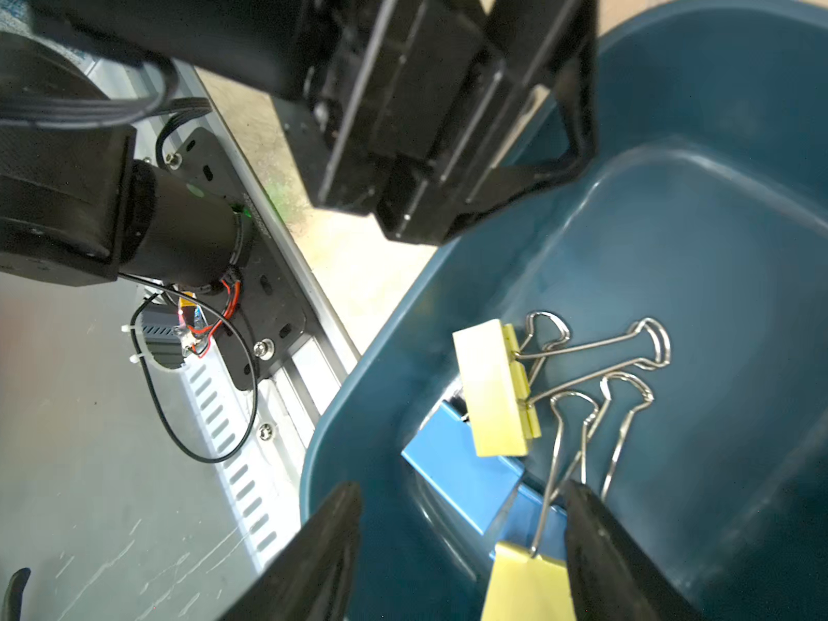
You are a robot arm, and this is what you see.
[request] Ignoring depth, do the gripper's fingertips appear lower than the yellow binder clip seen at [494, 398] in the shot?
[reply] yes
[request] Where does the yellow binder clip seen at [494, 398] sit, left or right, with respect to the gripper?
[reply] right
